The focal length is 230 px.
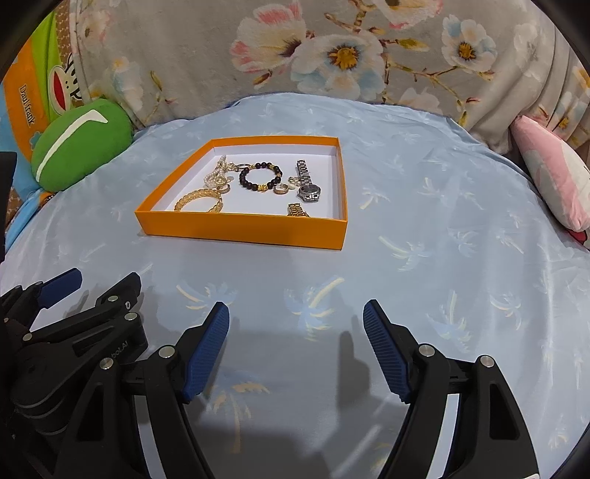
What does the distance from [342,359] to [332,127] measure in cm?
40.0

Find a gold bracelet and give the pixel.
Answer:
[199,199]

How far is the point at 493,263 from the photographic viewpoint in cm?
17.4

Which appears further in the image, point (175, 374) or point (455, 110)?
point (455, 110)

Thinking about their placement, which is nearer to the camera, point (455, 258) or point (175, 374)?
point (175, 374)

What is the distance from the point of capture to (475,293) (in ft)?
0.495

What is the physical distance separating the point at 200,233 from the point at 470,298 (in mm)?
247

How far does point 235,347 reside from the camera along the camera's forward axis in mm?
131

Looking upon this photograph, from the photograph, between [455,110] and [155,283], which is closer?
[155,283]

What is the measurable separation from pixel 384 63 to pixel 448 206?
0.389 m

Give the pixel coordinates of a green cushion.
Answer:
(79, 143)

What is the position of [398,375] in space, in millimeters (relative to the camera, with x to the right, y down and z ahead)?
(37, 46, 67)

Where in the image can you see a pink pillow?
[553,177]

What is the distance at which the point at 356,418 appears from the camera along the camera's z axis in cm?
9.8

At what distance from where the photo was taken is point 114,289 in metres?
0.106

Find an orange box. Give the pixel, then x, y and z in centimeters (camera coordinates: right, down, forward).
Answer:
[239, 230], at (-4.8, -1.5, 18.9)

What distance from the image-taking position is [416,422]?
41 mm

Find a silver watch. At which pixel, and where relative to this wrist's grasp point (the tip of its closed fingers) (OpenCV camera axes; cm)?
(308, 182), offset (1.3, -11.4, 13.4)

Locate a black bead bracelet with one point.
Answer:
[260, 177]

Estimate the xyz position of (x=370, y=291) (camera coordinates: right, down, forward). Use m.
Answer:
(0.054, 0.032, 0.161)

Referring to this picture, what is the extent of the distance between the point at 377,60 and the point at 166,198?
20.13 inches

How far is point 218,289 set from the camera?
0.538 feet

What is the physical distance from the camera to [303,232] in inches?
7.16
